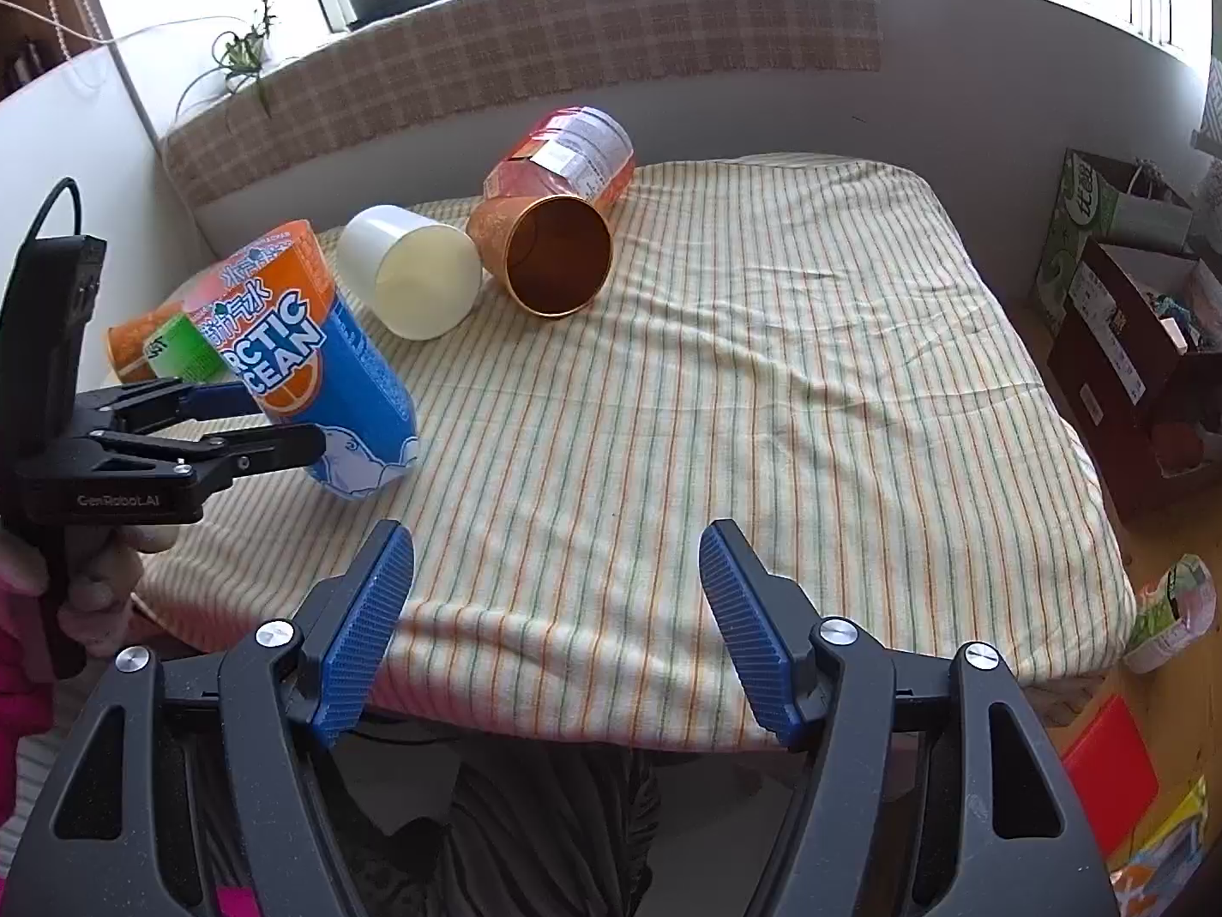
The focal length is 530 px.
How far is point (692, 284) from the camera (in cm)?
30.9
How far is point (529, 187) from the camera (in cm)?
30.9
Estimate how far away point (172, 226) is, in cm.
61.8
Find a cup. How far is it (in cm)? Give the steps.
Location: (412, 267)
Opposite edges: (386, 325), (426, 217)
Size in pixels = √((426 − 386)² + (325 − 217)²) = 115 px
Actual size ≈ 6.8 cm
Distance = focal length × actual size / size in pixels = 530 × 6.8 / 115 = 31.3 cm
